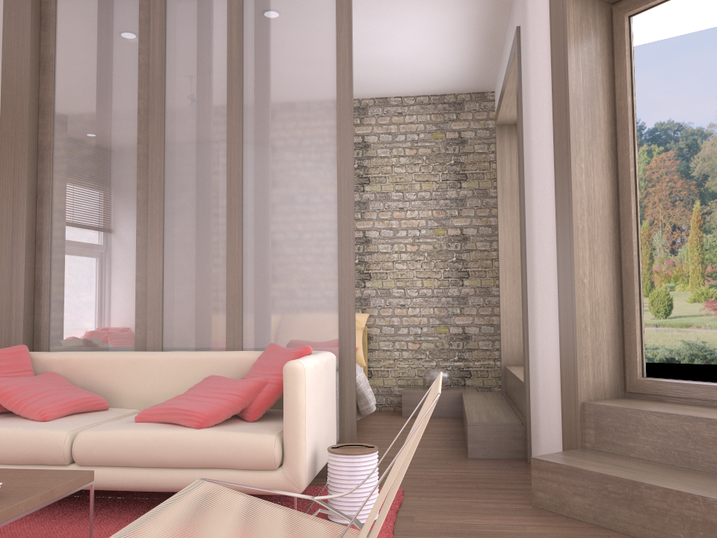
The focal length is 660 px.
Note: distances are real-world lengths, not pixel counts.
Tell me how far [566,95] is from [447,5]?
1.68 m

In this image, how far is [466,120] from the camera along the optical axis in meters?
6.82

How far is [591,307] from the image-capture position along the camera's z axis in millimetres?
3628

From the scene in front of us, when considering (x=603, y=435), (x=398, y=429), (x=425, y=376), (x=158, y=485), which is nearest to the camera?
(x=158, y=485)

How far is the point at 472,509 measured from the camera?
323cm

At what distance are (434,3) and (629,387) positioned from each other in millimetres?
3027

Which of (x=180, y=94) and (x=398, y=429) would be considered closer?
(x=180, y=94)

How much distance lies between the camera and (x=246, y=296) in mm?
4084

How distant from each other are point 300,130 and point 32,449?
2.30 metres

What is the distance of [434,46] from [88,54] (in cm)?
277

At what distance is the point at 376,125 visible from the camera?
6.95m

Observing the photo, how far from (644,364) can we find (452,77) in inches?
146

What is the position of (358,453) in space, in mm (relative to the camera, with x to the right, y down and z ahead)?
(0, 826, 2969)

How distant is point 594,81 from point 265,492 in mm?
2826

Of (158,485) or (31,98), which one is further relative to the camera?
(31,98)

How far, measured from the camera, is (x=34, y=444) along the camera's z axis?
3066 mm

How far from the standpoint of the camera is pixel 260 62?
4178 millimetres

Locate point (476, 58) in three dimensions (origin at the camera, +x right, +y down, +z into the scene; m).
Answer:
(1.06, -1.88, 5.94)

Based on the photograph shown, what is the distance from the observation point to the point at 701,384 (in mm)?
3343

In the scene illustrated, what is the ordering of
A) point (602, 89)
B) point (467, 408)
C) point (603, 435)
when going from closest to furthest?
point (603, 435)
point (602, 89)
point (467, 408)

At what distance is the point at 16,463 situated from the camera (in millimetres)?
3098

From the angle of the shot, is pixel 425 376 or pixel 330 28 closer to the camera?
pixel 330 28

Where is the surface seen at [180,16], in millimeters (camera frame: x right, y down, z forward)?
(-1157, -1643, 4326)
